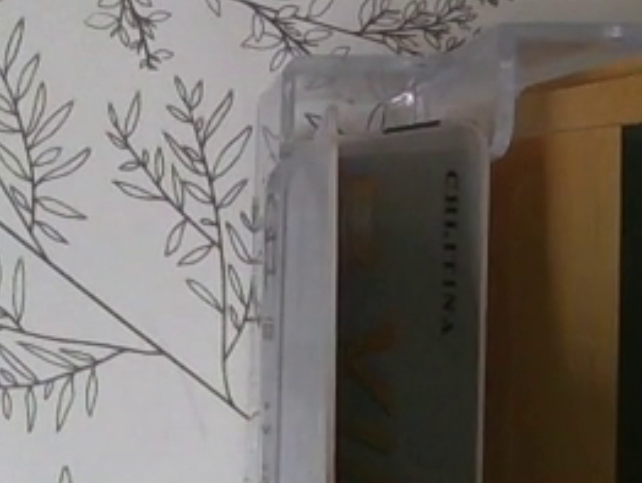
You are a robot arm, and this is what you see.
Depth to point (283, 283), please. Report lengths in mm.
154 millimetres.
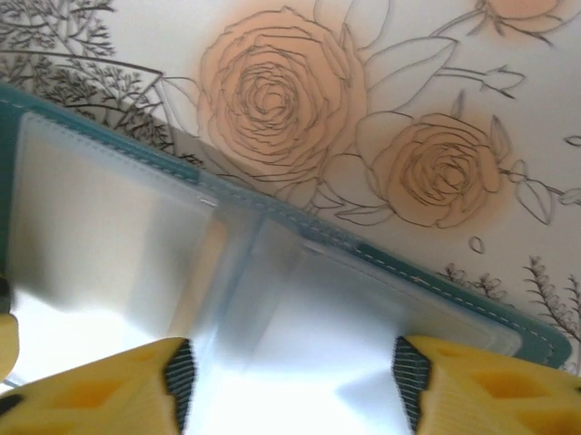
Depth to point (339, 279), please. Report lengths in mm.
88 millimetres.
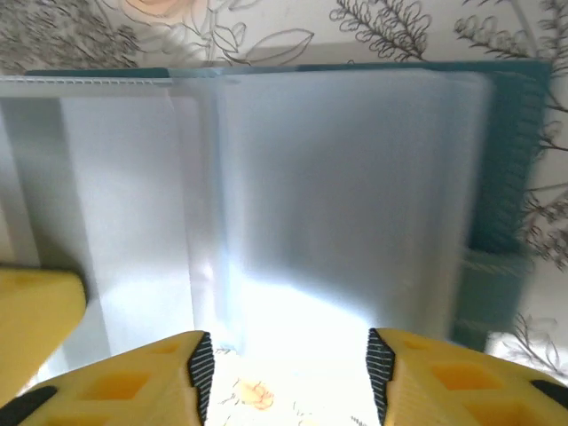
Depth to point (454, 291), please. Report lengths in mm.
94 millimetres.
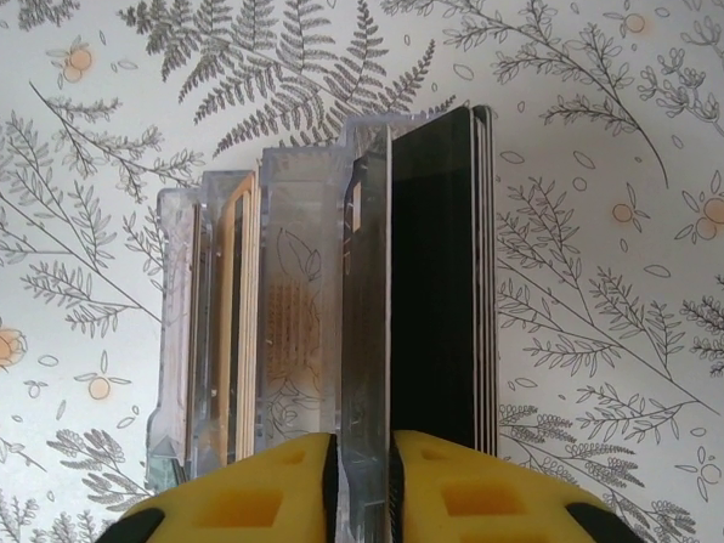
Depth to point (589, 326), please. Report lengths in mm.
205 millimetres.
